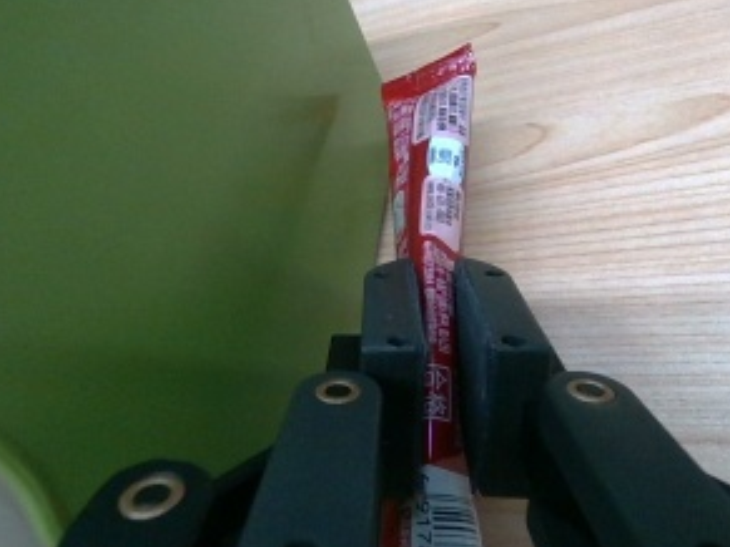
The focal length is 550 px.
Question: Tell me: the red sachet at 432,196 or the surface at 490,407, which is nearer the camera?
Answer: the surface at 490,407

Question: depth from camera for the surface at 390,352
Write numbers in words.
Answer: seventy-six millimetres

Question: Which is more close to camera, the surface at 28,56 or the surface at 269,212?
Answer: the surface at 28,56

Question: how far away is the surface at 432,134 from the camera in this shot
Write numbers in words.
Answer: one hundred twenty-six millimetres

Question: distance camera the surface at 297,46
Write numbers in words.
Answer: one hundred twenty-four millimetres

